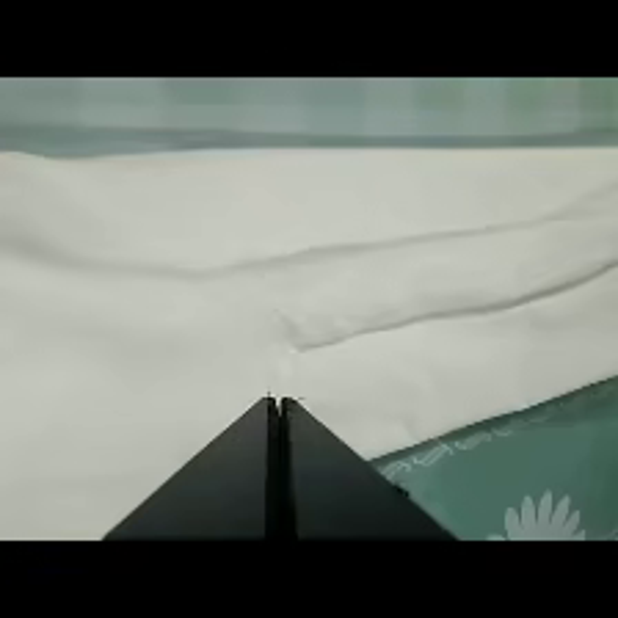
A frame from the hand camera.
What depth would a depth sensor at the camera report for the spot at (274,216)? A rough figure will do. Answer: ~34 cm
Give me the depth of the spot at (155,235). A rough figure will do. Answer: ~31 cm
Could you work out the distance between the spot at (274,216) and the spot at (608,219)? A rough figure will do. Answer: ~27 cm
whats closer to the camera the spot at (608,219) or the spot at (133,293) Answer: the spot at (133,293)
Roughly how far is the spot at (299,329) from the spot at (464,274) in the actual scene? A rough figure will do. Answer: ~13 cm
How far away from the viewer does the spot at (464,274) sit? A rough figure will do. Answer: ~42 cm
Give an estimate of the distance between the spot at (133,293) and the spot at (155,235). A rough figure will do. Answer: ~3 cm
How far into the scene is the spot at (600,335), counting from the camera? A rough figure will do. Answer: ~49 cm
